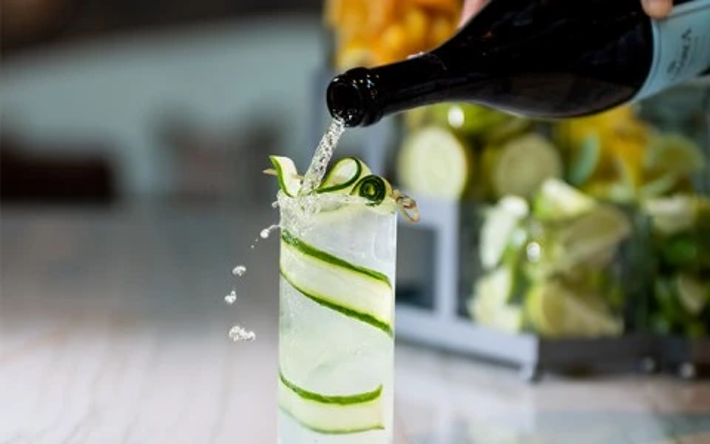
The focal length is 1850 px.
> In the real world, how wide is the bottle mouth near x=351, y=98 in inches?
~1.1 inches
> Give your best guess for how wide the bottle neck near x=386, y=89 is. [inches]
~1.0 inches
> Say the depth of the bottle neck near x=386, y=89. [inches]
~39.0 inches
